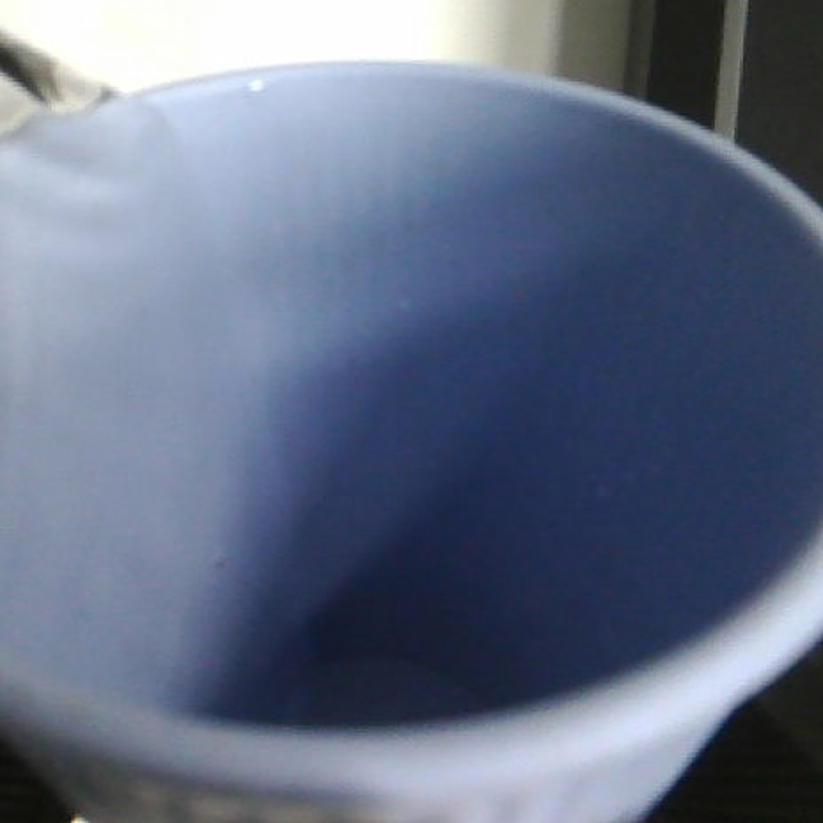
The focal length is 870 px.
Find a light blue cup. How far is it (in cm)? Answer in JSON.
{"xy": [580, 380], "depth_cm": 10.9}
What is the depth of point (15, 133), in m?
0.092
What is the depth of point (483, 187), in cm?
11.1
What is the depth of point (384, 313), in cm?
12.1
